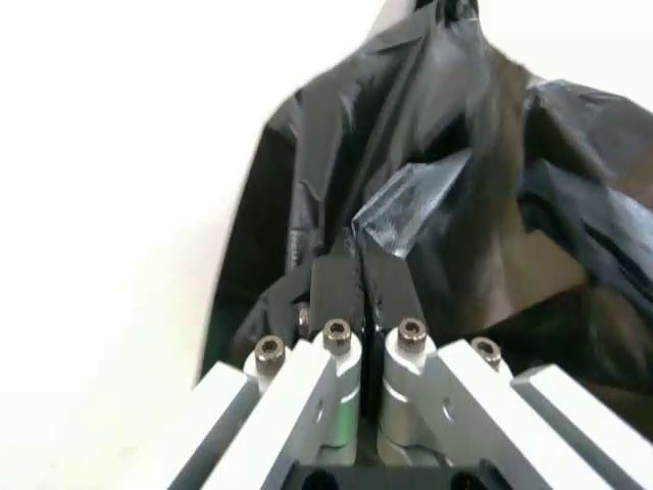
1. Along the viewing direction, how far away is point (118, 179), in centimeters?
25.5 cm
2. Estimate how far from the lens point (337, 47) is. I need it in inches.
10.9 in
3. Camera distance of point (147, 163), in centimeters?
25.8 cm
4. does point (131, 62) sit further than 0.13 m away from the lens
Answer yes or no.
Yes
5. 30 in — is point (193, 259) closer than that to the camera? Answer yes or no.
Yes
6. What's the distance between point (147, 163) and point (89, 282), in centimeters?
9.6 cm
